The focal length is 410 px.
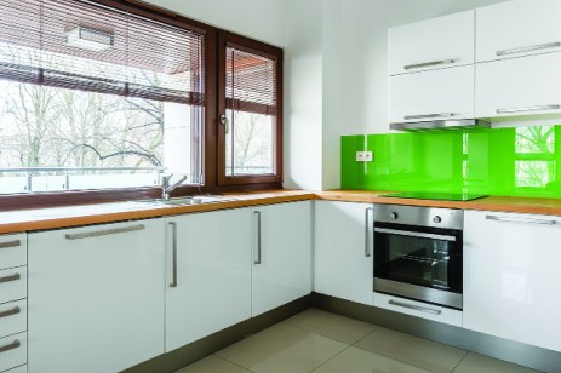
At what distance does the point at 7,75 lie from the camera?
219 centimetres

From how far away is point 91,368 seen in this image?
198cm

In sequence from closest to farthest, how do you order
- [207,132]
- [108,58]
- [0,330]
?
1. [0,330]
2. [108,58]
3. [207,132]

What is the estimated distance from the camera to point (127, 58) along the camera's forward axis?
2.68 m

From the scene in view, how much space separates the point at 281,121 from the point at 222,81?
2.27 feet

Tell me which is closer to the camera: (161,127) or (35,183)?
(35,183)

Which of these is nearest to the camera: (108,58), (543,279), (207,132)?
(543,279)

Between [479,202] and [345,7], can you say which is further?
[345,7]

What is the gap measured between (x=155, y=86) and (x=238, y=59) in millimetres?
777

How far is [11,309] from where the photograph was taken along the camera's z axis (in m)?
1.74

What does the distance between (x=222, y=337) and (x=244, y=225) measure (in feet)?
2.29

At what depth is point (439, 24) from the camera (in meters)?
2.57

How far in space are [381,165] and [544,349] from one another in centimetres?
170

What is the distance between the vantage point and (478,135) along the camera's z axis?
279cm

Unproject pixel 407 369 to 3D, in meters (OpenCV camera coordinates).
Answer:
(0.72, 1.01, 2.27)

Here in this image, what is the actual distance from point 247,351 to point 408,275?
1.11 metres

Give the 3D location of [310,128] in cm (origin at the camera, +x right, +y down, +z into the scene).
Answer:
(27, -49, 343)

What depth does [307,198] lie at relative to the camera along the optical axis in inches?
120

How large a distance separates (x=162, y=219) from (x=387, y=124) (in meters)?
1.95

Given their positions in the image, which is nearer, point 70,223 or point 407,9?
point 70,223

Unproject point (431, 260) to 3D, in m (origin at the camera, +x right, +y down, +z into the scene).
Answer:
(0.95, 0.46, 2.50)

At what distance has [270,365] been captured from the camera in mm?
2399

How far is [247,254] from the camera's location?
266 centimetres
